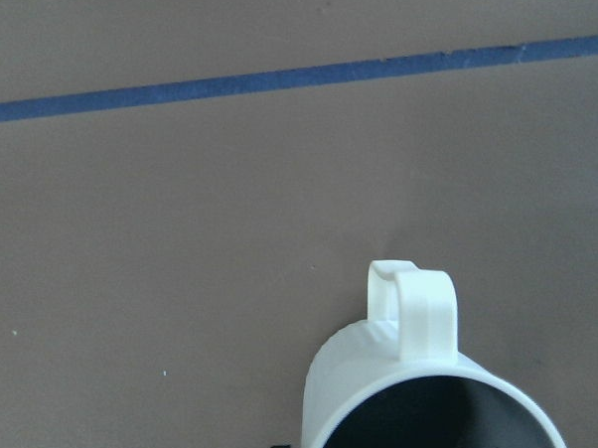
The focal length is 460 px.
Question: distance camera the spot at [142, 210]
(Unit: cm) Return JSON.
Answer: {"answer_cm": 23.4}

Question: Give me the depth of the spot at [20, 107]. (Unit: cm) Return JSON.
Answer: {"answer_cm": 23.5}

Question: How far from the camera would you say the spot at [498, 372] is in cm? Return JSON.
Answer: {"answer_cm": 23.2}

